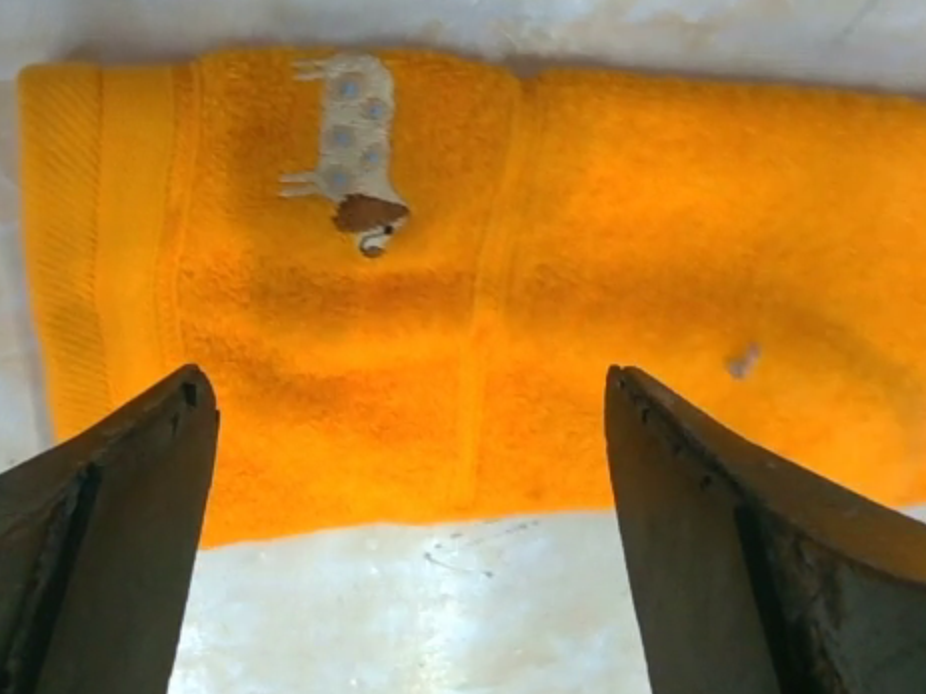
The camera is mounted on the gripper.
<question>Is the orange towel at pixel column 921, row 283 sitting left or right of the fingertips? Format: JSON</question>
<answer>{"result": "right"}</answer>
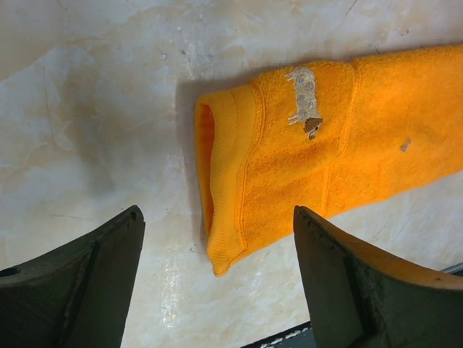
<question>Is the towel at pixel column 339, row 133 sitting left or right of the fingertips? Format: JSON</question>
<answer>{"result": "right"}</answer>
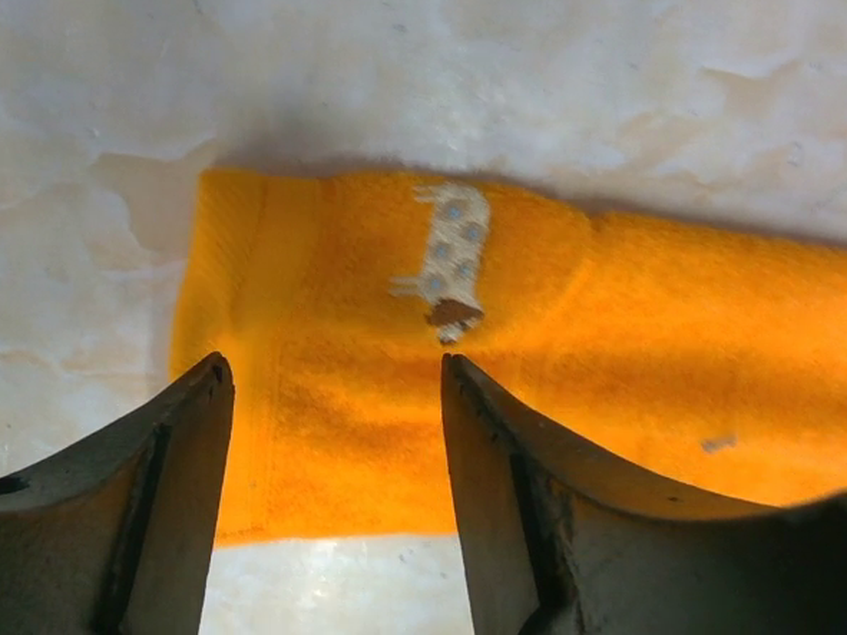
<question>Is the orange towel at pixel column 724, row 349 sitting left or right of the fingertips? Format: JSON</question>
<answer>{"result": "right"}</answer>
